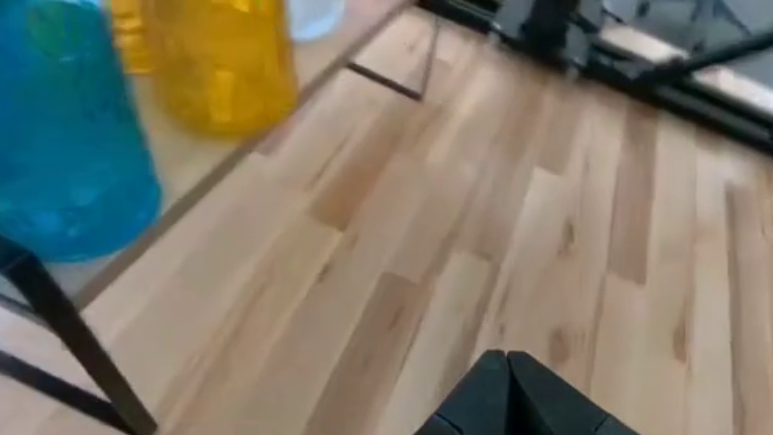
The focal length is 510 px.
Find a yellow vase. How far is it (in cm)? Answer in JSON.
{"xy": [219, 41], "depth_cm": 22.3}
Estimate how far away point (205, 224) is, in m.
0.39
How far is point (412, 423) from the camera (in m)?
0.34
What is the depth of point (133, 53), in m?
0.24
